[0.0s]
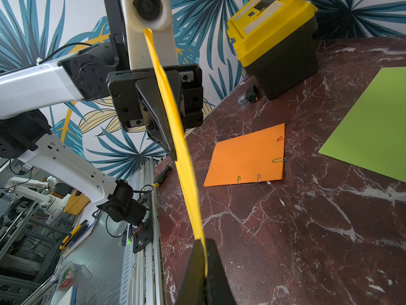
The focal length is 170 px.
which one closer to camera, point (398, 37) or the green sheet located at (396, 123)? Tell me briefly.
It looks like the green sheet located at (396, 123) is nearer.

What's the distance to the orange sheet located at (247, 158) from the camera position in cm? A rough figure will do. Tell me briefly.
Close to 43 cm.

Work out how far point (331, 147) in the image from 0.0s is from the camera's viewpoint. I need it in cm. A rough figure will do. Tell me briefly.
Somewhere near 32 cm.

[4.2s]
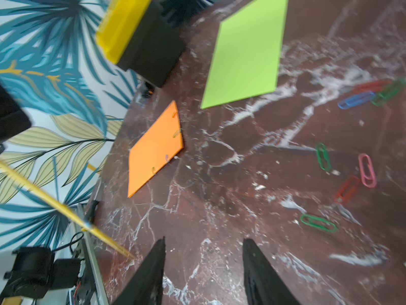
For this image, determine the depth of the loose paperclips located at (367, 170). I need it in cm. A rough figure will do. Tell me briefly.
Close to 15 cm.

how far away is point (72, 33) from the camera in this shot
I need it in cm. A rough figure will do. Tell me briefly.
Looks like 60 cm.

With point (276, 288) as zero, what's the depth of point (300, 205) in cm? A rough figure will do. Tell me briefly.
Just about 12 cm.

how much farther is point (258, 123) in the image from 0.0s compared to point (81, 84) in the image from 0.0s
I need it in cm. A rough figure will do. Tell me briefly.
23 cm, approximately.

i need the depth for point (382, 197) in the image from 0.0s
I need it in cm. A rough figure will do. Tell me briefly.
Roughly 24 cm from the viewpoint.

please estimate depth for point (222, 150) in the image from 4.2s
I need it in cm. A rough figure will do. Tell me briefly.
Around 28 cm.

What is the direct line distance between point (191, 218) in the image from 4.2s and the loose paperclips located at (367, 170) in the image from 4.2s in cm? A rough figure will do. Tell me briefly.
22 cm

